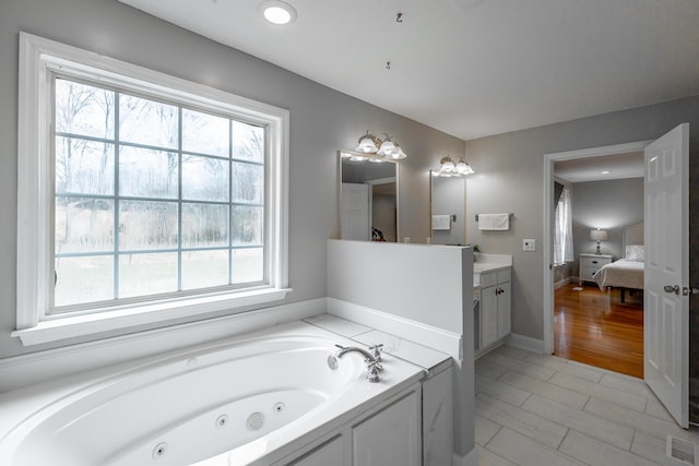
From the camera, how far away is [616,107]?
2748mm

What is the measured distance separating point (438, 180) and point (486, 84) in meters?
1.24

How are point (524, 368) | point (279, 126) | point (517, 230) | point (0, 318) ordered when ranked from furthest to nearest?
point (517, 230) → point (524, 368) → point (279, 126) → point (0, 318)

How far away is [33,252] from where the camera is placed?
138cm

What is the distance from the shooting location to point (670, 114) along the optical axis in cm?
258

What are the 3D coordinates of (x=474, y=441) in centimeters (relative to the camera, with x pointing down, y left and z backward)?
(123, -73, -184)

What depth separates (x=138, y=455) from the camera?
56.4 inches

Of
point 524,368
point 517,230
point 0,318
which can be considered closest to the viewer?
point 0,318

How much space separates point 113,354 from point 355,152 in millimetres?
2066

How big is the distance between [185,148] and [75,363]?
4.08 feet

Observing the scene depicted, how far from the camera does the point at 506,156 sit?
351 centimetres

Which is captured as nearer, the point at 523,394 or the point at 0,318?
the point at 0,318

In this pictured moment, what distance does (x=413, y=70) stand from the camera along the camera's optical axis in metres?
2.17

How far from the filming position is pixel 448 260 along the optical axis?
1691mm

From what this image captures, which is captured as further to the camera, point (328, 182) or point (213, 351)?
point (328, 182)

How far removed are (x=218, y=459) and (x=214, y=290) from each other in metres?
1.17

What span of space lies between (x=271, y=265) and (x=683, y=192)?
2751 millimetres

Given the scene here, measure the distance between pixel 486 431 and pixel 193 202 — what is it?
237cm

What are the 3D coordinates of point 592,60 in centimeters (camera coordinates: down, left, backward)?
(-110, -154, -199)

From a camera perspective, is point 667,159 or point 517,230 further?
point 517,230

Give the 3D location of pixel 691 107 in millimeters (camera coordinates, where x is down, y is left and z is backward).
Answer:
(-995, -2711, -2480)

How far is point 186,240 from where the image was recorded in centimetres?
191

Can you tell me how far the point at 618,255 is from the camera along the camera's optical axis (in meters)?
6.61
